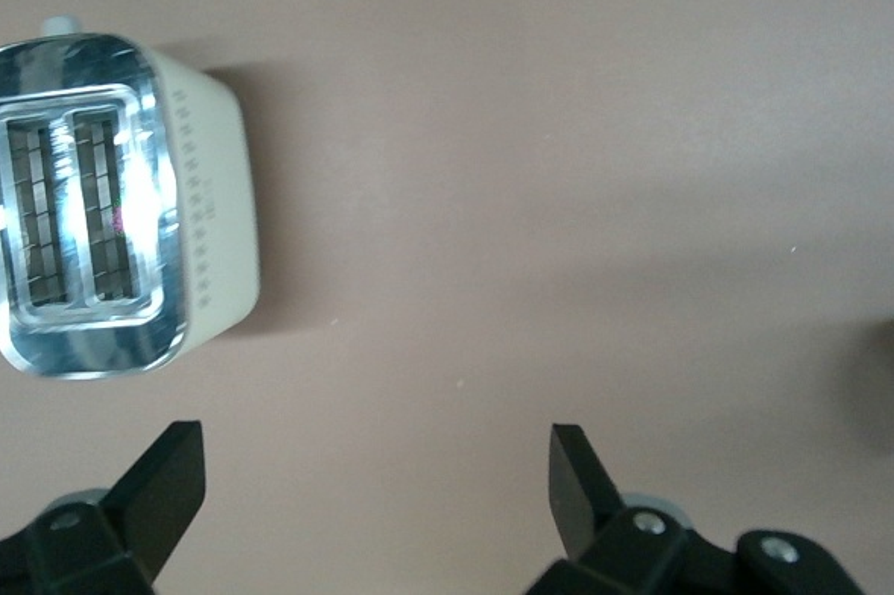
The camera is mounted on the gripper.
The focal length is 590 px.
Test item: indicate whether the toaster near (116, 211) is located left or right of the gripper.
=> Relative to the end effector, the toaster near (116, 211) falls on the left.
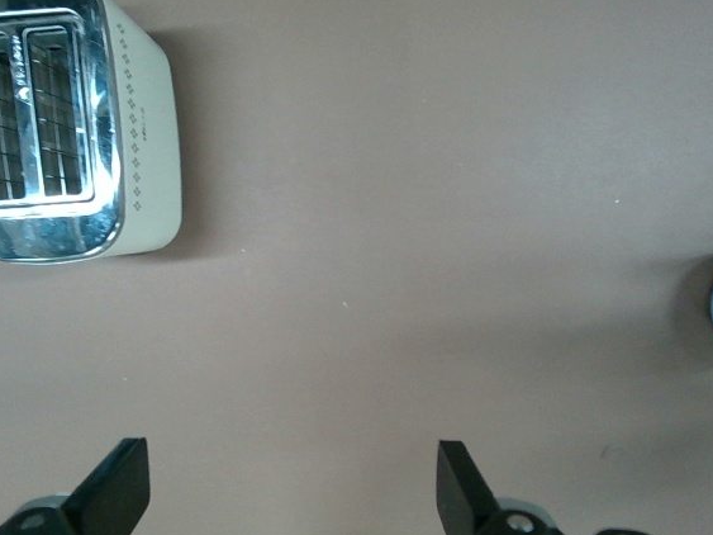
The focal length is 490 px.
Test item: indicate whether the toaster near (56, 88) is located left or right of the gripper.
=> Relative to the end effector, the toaster near (56, 88) falls on the left.
